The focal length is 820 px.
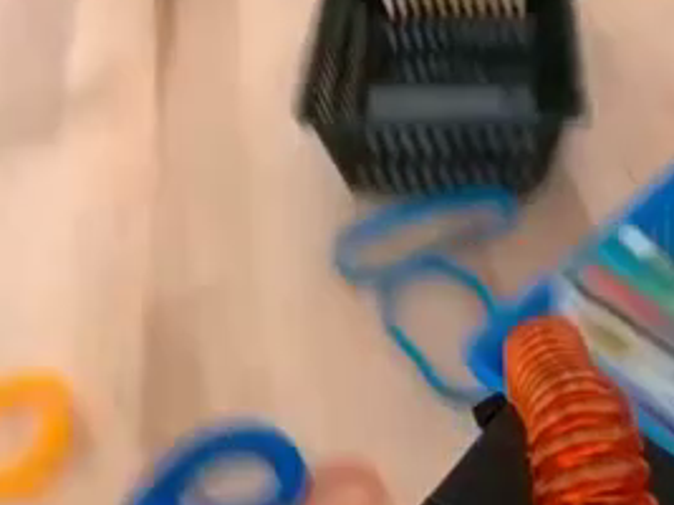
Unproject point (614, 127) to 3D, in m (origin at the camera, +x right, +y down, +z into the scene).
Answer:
(0.131, -0.060, 0.375)

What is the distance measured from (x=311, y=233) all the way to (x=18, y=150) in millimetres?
157

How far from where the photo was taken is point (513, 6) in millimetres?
433

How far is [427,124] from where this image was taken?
0.320 m

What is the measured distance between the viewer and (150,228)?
374 mm

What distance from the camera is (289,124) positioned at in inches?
15.97

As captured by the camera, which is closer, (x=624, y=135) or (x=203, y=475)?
(x=203, y=475)

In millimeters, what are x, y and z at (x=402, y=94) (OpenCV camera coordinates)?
(34, -78, 412)

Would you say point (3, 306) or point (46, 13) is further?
point (46, 13)

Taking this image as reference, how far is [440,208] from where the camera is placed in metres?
0.354

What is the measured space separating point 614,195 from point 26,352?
9.79 inches

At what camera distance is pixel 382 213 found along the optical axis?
0.357 metres

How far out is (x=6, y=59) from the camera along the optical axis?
0.471 meters

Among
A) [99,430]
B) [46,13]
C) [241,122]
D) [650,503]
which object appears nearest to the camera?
[650,503]

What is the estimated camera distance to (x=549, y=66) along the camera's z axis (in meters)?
0.367

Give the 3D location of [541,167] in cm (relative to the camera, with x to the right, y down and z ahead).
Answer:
(8.5, -3.5, 33.5)

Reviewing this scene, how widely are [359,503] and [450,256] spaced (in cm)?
11.2

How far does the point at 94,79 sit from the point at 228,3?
0.086m

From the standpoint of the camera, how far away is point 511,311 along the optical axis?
0.245 metres

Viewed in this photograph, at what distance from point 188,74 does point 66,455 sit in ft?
0.699

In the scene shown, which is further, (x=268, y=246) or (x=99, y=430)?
(x=268, y=246)

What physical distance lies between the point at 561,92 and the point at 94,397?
0.219 m

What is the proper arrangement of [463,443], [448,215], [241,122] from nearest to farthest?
[463,443] < [448,215] < [241,122]
